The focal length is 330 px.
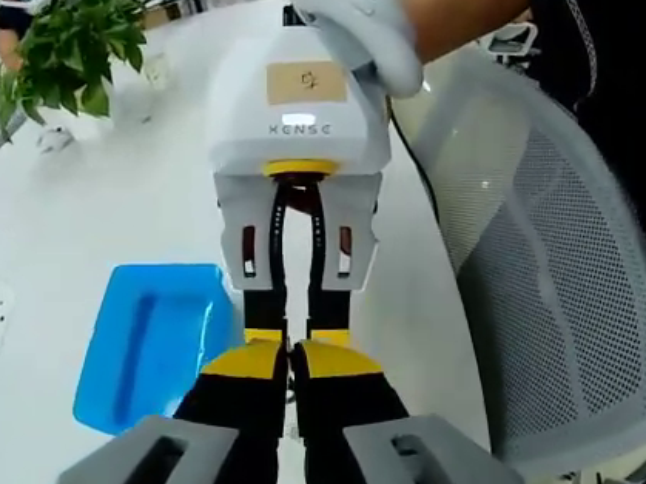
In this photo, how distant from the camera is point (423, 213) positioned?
1.192 feet

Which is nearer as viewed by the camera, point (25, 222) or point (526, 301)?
point (526, 301)

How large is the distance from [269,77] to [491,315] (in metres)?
0.312

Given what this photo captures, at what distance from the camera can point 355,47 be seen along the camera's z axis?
96mm

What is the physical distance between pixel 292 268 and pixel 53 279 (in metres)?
0.336

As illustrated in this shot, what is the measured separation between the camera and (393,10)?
0.287 feet

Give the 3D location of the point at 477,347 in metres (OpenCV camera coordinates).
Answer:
(0.162, 0.115, 0.304)

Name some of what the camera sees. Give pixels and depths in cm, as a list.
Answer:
- blue container (151,339): 28.5 cm

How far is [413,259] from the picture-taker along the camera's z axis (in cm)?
32.8

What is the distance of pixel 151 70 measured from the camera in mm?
612

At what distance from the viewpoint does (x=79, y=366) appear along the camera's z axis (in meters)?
0.264

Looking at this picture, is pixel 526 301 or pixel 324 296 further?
pixel 526 301

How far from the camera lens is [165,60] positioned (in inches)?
24.85

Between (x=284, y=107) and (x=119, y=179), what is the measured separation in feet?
1.609

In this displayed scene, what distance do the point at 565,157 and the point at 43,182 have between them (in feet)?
2.741

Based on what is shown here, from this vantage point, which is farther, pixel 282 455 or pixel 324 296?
pixel 282 455

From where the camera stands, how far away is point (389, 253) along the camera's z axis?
0.336 meters

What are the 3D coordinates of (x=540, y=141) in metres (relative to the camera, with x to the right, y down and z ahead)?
(0.218, -0.089, 0.258)
